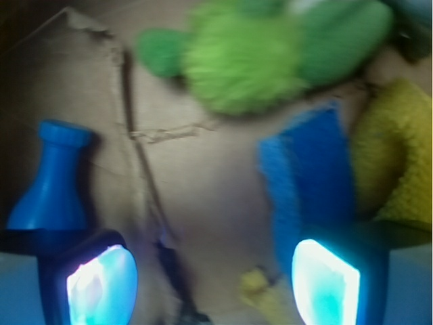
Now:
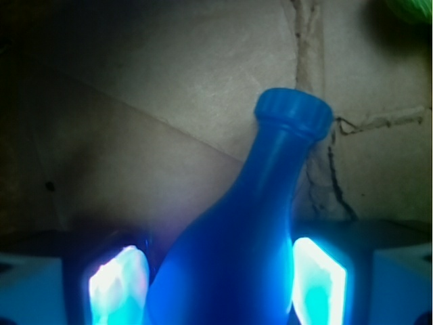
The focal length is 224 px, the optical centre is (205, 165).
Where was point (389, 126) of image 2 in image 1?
[173, 137]
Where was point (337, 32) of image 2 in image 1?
[141, 83]
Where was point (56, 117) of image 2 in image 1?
out of view
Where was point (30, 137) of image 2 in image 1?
out of view
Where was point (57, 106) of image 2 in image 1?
out of view
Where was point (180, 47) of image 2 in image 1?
[55, 92]
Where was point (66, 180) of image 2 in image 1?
out of view
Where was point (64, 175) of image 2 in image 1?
out of view
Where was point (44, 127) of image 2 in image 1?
out of view
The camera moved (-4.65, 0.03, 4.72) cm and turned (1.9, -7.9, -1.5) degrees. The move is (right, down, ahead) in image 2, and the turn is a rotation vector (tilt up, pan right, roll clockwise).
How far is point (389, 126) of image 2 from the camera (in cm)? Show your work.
Same point in image 1: (173, 137)
Lens distortion: too large to triangulate
Estimated depth ≈ 5.3 cm
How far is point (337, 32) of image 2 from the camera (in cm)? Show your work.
Same point in image 1: (141, 83)
Lens distortion: too large to triangulate
Estimated depth ≈ 5.3 cm
